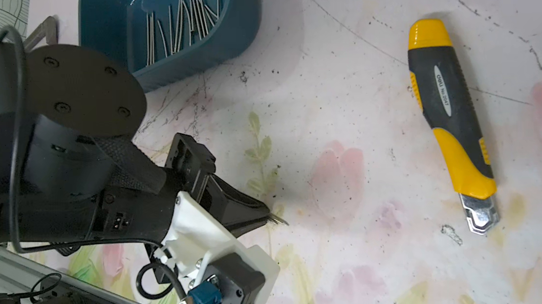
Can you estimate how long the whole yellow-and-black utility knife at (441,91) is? approx. 6.1 inches
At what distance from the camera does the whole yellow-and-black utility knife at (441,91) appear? approx. 9.7 inches
